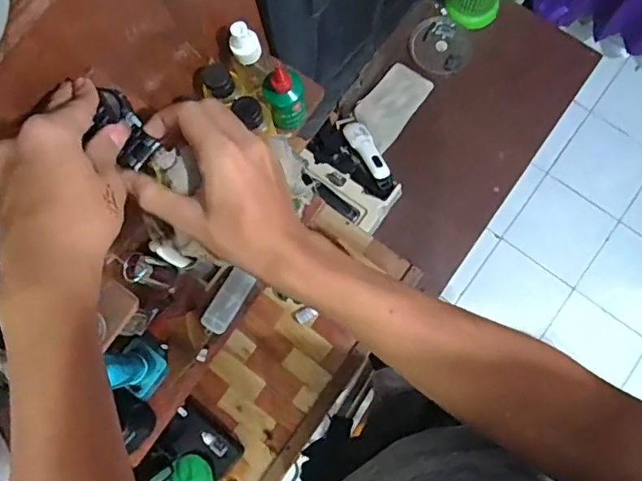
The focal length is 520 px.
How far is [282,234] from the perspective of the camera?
33.5 centimetres

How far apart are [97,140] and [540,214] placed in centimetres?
172.0

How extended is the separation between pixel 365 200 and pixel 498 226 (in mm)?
949

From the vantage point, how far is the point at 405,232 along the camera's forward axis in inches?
44.39

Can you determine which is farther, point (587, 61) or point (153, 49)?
point (587, 61)

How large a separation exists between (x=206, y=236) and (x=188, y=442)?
0.615 m

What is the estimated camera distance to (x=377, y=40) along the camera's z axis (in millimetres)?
872

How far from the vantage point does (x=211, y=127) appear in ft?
1.065

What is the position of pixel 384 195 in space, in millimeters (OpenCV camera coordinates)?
(129, -91, 1040)

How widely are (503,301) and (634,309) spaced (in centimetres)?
42.4

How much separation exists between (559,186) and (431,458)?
164.8 cm

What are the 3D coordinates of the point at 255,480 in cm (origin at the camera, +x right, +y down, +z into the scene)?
(-10.4, 38.3, 84.2)

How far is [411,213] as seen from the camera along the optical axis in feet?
3.674

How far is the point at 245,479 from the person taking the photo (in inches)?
33.24

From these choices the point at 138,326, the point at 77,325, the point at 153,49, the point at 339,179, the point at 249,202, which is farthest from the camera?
the point at 339,179

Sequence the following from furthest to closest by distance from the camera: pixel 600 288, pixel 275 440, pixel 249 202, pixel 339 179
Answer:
1. pixel 600 288
2. pixel 339 179
3. pixel 275 440
4. pixel 249 202

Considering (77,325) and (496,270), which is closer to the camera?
(77,325)

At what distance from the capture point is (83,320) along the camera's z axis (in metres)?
0.250

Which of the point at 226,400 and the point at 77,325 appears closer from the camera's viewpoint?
the point at 77,325

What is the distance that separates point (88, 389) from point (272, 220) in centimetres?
14.1

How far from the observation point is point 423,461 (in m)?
0.372

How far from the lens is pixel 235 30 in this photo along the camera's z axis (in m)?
0.466

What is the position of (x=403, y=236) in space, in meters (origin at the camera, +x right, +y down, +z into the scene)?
(0.181, -0.010, 1.128)
